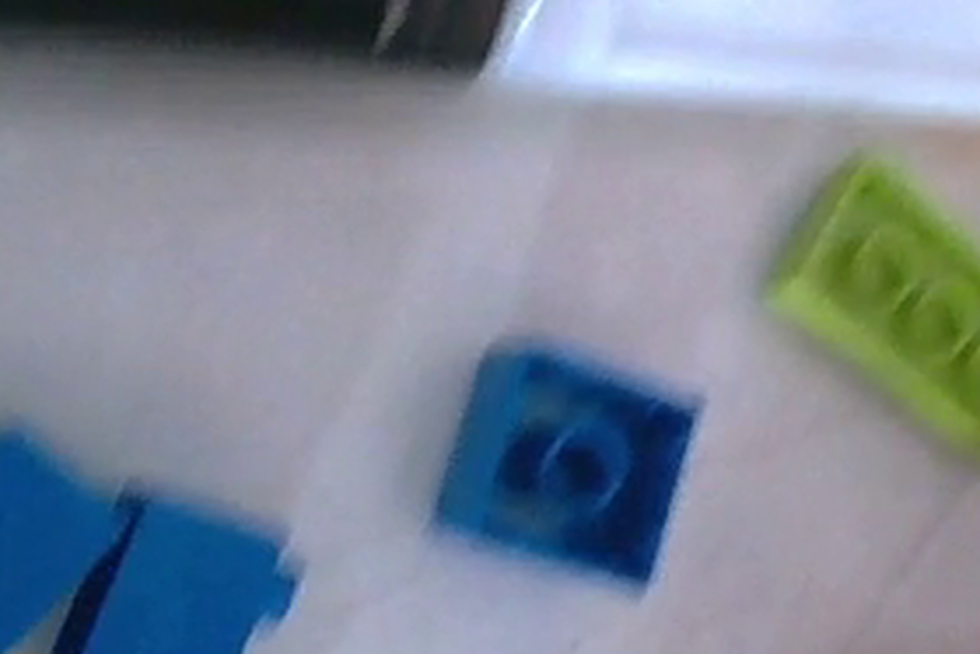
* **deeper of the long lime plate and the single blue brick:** The long lime plate
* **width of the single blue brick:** 4 centimeters
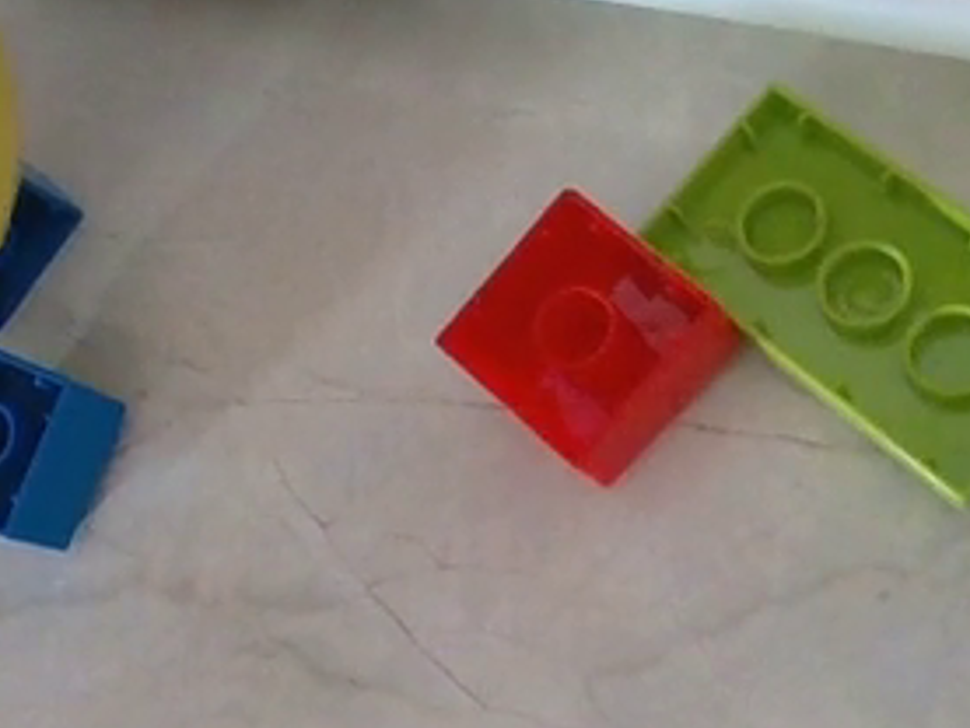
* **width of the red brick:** 4 centimeters
